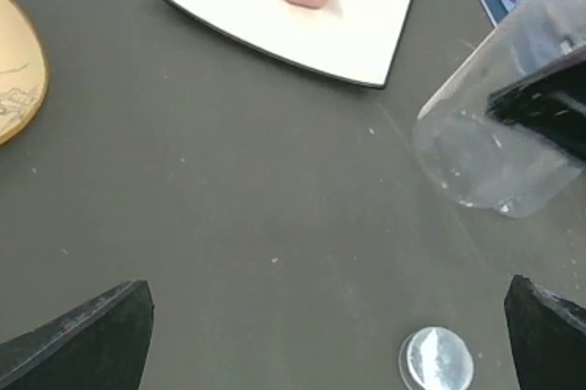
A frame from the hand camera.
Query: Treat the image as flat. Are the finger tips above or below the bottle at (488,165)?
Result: below
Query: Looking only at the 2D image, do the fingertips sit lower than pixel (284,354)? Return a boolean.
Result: false
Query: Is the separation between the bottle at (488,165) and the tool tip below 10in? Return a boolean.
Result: true
